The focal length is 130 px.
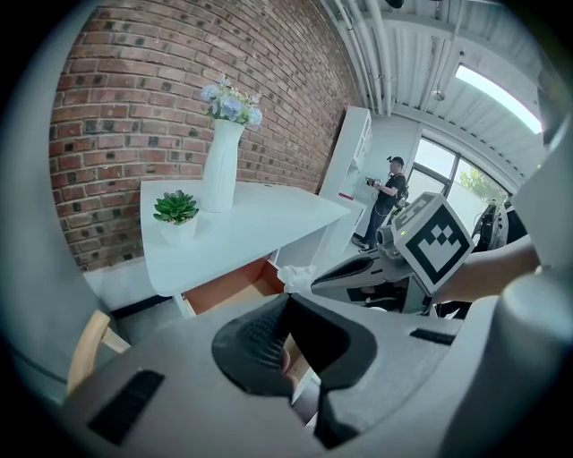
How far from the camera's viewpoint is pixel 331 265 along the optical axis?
5.393 feet

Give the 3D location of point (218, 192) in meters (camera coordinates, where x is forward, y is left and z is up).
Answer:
(0.324, 0.183, 0.093)

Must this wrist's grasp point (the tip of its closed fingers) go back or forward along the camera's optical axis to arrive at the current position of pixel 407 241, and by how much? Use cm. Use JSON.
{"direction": "back", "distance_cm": 1.8}

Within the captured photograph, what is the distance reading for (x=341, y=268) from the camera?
0.191m

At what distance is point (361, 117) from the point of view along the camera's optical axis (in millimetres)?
1278

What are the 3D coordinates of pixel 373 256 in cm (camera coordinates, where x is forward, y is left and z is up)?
(16.8, -11.8, -3.9)

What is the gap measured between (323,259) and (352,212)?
2.338 feet

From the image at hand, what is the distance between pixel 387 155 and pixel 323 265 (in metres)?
2.519

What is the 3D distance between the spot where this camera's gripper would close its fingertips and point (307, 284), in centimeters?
9.1

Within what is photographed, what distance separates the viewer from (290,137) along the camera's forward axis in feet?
3.222

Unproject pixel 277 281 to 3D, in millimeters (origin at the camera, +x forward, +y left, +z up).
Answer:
(461, 37, -189)

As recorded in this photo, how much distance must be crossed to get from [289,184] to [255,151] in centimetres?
53.6

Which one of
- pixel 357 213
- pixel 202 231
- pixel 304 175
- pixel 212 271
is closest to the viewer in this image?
pixel 212 271

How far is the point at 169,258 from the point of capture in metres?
0.167

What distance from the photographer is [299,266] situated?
105.0cm

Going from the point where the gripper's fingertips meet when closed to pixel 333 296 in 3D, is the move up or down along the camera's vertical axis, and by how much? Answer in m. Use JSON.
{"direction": "down", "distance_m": 0.036}

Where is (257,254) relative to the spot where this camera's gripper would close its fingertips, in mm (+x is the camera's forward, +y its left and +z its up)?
(142, 67, 3)

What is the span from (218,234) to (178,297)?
156 mm

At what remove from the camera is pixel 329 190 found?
5.640 ft

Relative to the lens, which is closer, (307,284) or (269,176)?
(307,284)

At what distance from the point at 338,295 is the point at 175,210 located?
25.9 cm

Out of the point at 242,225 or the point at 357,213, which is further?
the point at 357,213

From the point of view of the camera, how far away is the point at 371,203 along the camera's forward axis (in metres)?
2.514

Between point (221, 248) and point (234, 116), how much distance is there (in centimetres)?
29.2

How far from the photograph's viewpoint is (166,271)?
0.145 metres

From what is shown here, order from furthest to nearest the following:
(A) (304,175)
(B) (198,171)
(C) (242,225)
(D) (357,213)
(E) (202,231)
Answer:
(D) (357,213) > (A) (304,175) > (B) (198,171) > (C) (242,225) > (E) (202,231)

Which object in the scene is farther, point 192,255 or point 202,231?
point 202,231
